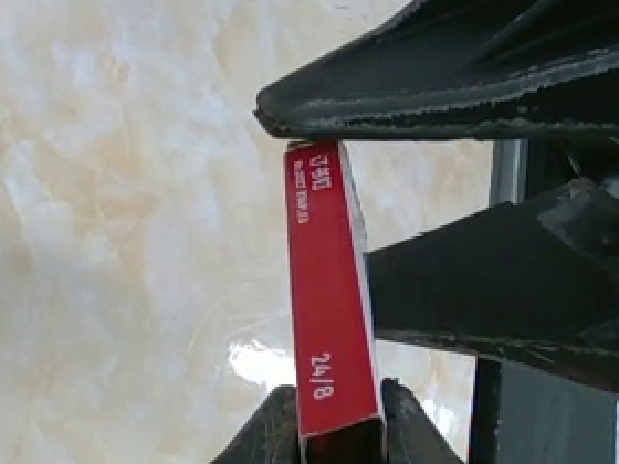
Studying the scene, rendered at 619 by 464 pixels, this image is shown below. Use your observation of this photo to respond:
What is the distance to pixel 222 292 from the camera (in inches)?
11.97

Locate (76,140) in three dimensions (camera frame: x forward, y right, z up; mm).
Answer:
(273, -72, 28)

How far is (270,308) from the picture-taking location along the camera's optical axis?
1.046 ft

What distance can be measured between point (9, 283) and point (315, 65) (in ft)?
0.428

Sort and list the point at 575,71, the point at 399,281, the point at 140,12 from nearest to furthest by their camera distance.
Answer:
the point at 575,71, the point at 399,281, the point at 140,12

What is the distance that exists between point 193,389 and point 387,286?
0.125 m

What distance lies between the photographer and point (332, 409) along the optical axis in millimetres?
105

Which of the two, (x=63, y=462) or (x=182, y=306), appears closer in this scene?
(x=63, y=462)

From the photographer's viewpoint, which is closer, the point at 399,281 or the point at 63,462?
the point at 399,281

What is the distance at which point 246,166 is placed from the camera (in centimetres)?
32.3

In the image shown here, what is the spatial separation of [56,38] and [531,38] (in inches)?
6.83

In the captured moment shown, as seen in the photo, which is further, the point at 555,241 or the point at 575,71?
the point at 555,241

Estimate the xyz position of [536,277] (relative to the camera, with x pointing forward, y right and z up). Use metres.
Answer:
(0.179, 0.047, -0.010)

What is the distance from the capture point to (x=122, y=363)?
0.884ft

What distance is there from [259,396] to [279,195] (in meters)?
0.077

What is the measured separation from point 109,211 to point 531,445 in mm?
254

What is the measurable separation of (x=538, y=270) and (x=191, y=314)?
144 mm

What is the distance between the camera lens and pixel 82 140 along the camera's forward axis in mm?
275

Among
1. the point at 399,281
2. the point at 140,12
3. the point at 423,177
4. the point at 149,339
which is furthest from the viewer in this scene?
the point at 423,177

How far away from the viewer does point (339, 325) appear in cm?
11.6

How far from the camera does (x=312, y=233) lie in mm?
135

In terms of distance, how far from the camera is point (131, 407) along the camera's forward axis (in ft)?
0.883

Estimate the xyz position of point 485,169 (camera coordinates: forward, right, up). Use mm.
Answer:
(442, 90, 32)
